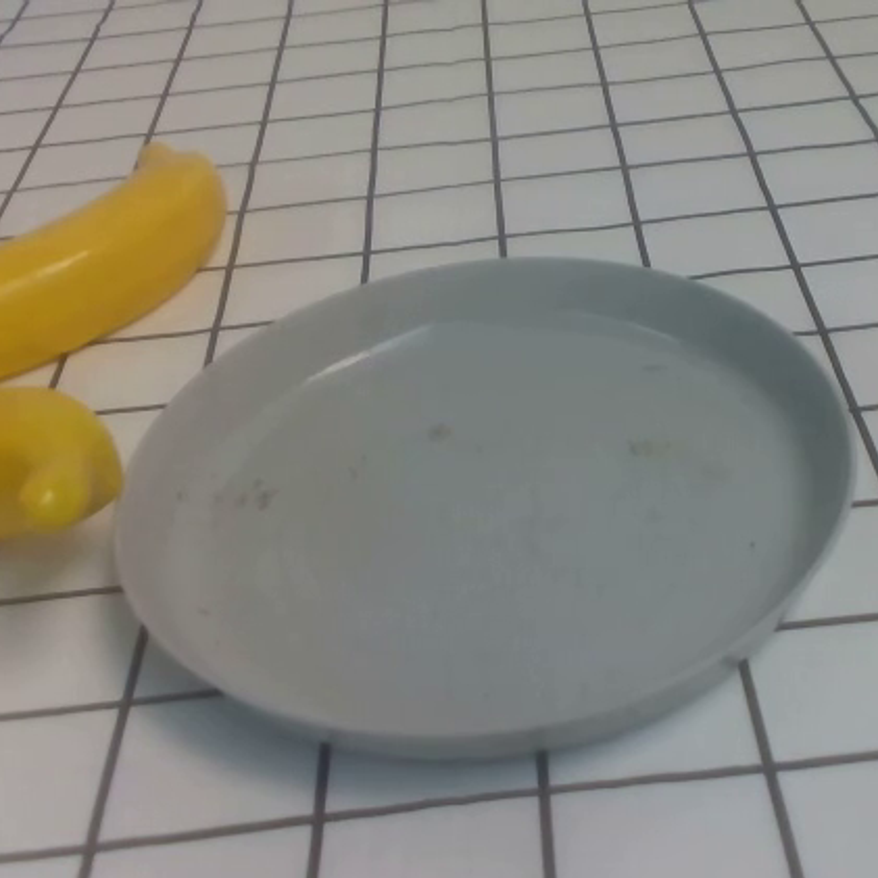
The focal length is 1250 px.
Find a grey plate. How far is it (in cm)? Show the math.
Location: (486, 503)
Edges: (117, 546), (854, 472)
Size in pixels = √((854 - 117)² + (546 - 472)²) = 741 px
Physical size ≈ 18.2 cm
Distance from the camera = focal length · physical size / size in pixels = 1250 · 18.2 / 741 = 30.7 cm
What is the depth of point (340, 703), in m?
0.284
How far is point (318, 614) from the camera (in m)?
0.306
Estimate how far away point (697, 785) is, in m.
0.264
